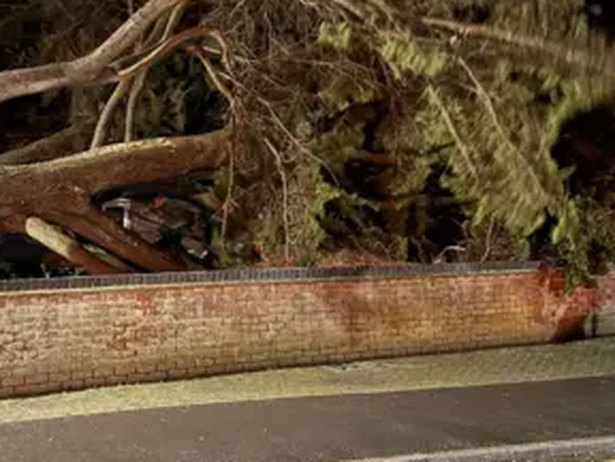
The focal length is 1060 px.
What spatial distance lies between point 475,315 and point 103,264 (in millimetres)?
4566

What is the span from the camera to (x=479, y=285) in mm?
13430

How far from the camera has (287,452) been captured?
7.86m

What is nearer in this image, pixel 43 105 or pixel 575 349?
pixel 575 349

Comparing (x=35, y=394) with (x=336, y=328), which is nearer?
(x=35, y=394)

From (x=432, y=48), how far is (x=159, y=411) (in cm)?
488

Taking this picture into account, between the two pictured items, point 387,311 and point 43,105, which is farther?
point 43,105

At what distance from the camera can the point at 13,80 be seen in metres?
11.6

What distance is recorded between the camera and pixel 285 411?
9.25 m

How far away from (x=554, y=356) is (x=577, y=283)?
1.51m

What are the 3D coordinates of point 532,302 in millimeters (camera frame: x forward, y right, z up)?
(14033, 2814, -887)

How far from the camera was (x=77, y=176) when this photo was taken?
12.2 m

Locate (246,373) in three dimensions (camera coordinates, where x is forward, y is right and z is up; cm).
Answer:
(1116, -64, -147)

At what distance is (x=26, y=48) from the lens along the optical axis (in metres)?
16.8

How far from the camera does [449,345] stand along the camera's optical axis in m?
13.1

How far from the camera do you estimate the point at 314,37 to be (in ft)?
42.0

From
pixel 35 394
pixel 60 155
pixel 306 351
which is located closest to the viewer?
pixel 35 394

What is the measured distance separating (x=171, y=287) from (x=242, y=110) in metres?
3.17

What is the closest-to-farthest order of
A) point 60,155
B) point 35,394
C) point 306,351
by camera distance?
point 35,394
point 306,351
point 60,155

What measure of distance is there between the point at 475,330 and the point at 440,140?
2602mm

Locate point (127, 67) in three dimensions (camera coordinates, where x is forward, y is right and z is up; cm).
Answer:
(1285, -222, 202)

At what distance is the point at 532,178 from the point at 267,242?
10.7 feet

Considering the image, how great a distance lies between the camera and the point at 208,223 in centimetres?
1449
